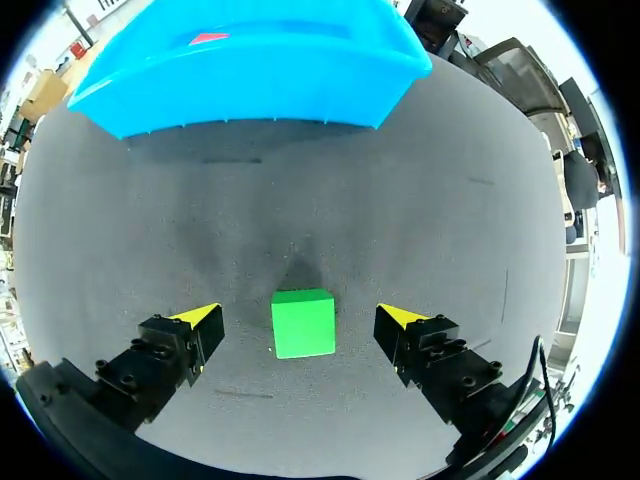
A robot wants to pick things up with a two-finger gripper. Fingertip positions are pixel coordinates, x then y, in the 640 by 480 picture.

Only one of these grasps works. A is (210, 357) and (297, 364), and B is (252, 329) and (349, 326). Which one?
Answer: B

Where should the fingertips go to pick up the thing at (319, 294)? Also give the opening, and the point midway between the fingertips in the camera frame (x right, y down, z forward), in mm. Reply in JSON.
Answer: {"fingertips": [[255, 317], [346, 313]], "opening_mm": 49, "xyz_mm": [-3, 44, 107]}

